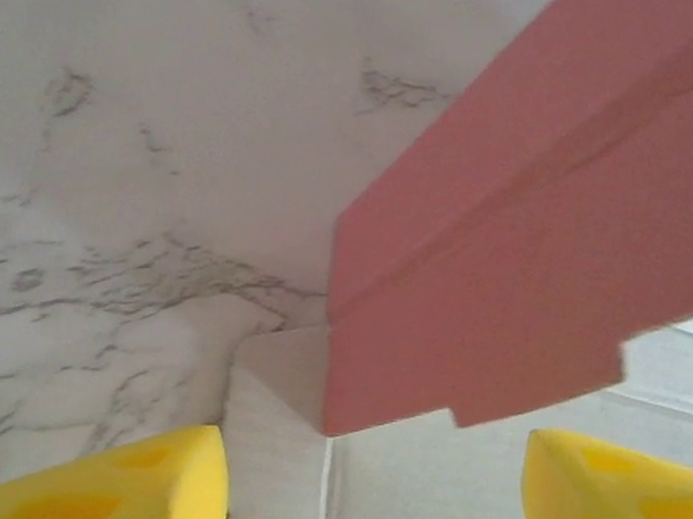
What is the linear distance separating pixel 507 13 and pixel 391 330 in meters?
0.169

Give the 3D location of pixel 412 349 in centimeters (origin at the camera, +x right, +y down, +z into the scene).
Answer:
(1.2, 1.6, 10.9)

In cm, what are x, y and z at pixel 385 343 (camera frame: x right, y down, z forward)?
(0.8, 1.6, 11.9)

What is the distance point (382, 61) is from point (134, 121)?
82 mm

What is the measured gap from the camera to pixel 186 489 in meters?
0.078

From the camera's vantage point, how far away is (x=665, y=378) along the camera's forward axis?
0.199 meters

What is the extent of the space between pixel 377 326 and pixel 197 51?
87mm

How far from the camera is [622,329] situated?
0.067 metres

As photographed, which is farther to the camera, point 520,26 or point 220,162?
point 520,26

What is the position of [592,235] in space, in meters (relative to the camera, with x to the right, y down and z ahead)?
(0.030, -0.003, 0.074)

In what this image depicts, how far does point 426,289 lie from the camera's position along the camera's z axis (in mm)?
108

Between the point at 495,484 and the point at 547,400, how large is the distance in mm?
84

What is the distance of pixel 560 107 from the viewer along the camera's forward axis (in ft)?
0.273

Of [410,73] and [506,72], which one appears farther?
[410,73]

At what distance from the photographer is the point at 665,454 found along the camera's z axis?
18.5 centimetres

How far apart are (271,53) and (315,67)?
0.013 m

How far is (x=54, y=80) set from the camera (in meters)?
0.138

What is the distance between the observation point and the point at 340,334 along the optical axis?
0.455ft

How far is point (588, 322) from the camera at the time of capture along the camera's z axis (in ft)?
0.236

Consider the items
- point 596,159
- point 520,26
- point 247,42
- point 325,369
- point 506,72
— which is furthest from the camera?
point 520,26

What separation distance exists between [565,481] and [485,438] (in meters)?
0.082

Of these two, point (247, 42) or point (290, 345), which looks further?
point (247, 42)

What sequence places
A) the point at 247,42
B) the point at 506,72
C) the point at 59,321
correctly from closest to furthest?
the point at 506,72
the point at 59,321
the point at 247,42
